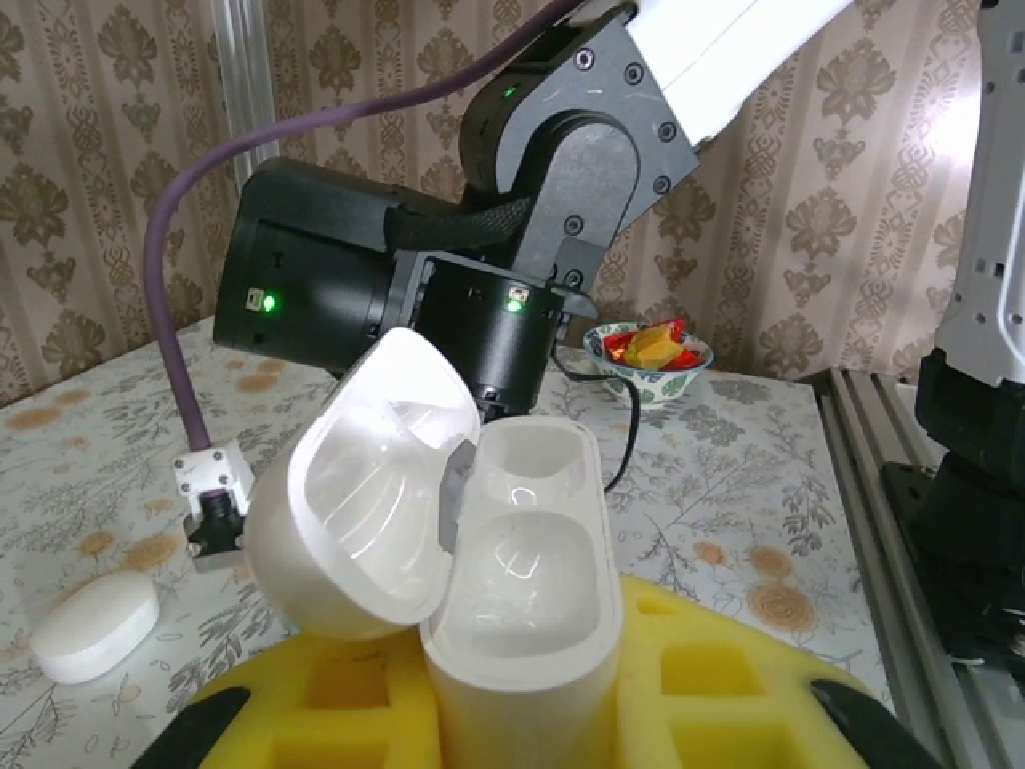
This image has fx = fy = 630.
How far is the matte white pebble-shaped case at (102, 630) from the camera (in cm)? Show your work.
True size ~ 4.4 cm
Edge pixels: (74, 594), (124, 659)
Apparent size = sqrt((124 - 74)**2 + (659 - 594)**2) = 82 px
Distance from the camera = focal length * true size / apparent size = 630 * 4.4 / 82 = 33.8 cm
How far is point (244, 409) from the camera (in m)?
0.56
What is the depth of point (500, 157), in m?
0.20
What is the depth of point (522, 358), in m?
0.24
